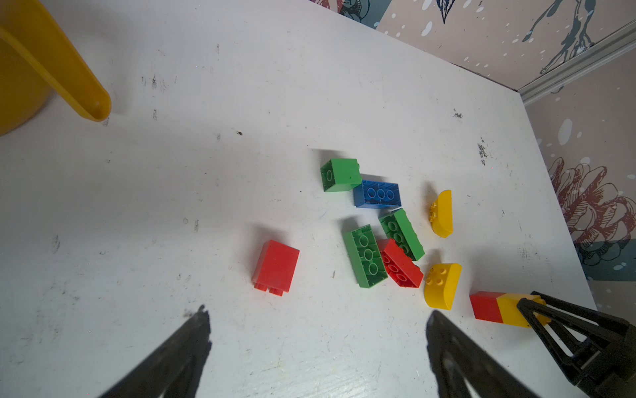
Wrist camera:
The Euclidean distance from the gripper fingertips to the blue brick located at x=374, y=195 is 22 cm.
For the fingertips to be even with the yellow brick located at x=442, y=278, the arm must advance 16 cm.
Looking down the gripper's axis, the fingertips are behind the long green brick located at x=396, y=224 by 18 cm.
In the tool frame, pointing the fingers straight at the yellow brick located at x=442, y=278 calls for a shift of 17 cm to the right and 14 cm down.
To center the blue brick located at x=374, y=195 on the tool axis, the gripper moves 8 cm to the right and 5 cm down.
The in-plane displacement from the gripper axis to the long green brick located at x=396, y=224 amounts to 11 cm to the right and 8 cm down.
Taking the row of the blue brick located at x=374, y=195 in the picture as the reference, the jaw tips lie below it.
